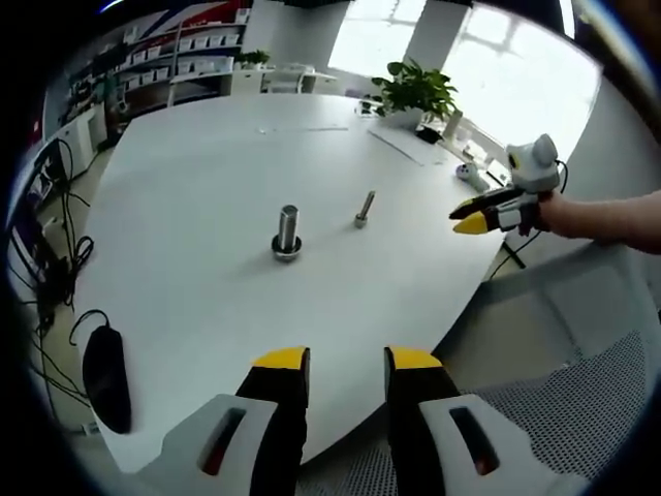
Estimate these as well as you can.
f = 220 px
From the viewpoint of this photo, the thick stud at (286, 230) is 223 mm away.
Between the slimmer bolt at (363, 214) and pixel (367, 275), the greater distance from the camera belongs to the slimmer bolt at (363, 214).
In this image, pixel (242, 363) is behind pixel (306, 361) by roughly 76 mm.
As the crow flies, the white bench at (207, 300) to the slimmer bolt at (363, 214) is 236 mm.
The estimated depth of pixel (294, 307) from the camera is 220 mm.
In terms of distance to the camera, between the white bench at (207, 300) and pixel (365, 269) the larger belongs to pixel (365, 269).
